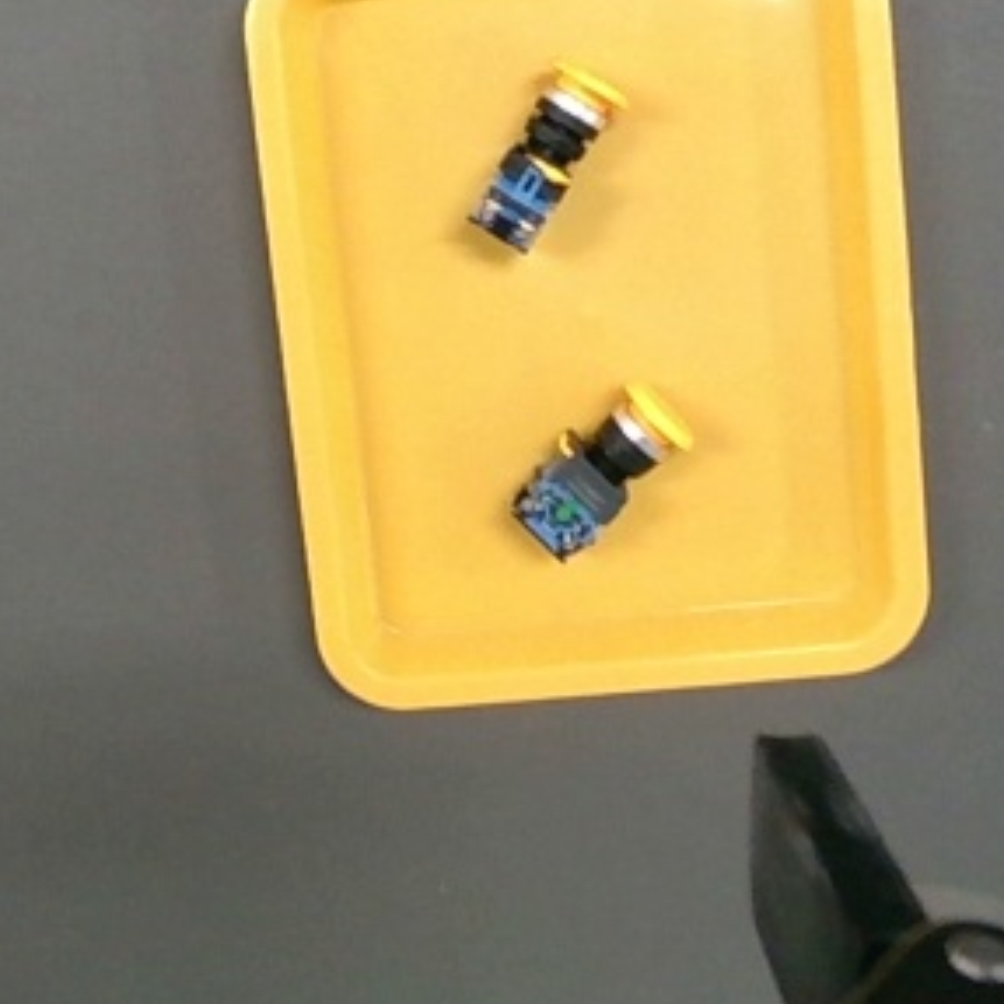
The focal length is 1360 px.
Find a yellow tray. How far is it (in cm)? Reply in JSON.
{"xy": [715, 264], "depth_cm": 59.1}
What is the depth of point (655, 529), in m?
0.607
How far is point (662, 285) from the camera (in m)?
0.594
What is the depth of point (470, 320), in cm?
60.2
